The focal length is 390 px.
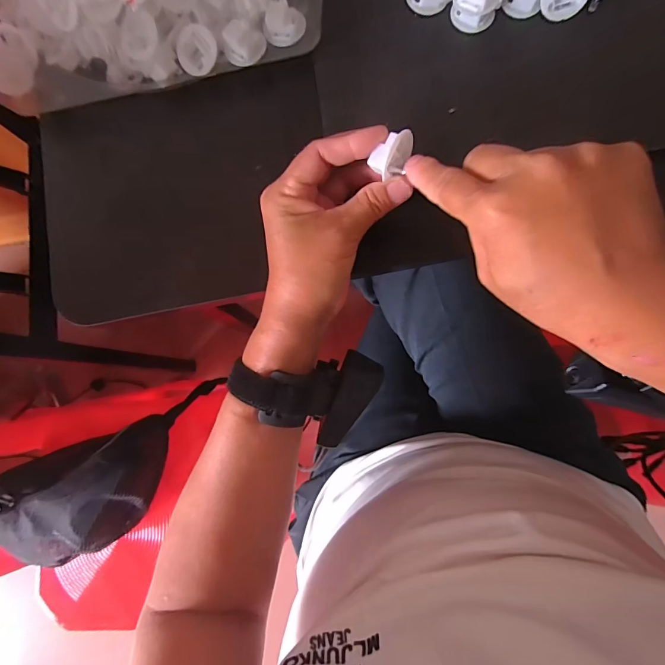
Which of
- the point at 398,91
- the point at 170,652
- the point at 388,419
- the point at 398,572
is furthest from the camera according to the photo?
the point at 388,419

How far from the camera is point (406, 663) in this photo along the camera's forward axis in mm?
184

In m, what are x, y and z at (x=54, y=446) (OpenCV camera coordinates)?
(-0.409, 0.167, 0.567)

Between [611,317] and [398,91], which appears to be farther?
[398,91]

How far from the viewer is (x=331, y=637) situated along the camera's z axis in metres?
0.210

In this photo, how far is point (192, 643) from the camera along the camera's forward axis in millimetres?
214

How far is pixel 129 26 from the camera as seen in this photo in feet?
0.973

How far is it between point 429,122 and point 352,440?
1.032ft

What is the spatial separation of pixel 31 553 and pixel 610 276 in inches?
27.81

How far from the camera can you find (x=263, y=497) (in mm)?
256

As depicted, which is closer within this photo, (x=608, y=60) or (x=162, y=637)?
(x=162, y=637)

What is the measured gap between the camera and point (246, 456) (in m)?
0.245

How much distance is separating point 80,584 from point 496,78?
32.01 inches

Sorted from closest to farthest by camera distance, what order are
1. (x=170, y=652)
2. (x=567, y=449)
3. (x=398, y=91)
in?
1. (x=170, y=652)
2. (x=398, y=91)
3. (x=567, y=449)

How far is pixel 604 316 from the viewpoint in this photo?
17.2 centimetres

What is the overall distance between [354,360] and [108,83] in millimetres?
311

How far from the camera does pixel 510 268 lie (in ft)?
0.599

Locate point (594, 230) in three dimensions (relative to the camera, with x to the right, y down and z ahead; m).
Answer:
(0.112, -0.044, 0.165)

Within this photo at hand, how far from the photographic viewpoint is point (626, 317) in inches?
6.66

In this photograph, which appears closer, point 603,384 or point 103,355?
point 603,384

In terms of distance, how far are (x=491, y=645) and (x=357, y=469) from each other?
0.220 m

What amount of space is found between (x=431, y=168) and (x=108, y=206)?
0.885 feet

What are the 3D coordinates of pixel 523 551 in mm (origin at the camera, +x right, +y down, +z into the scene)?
(110, 126, 221)
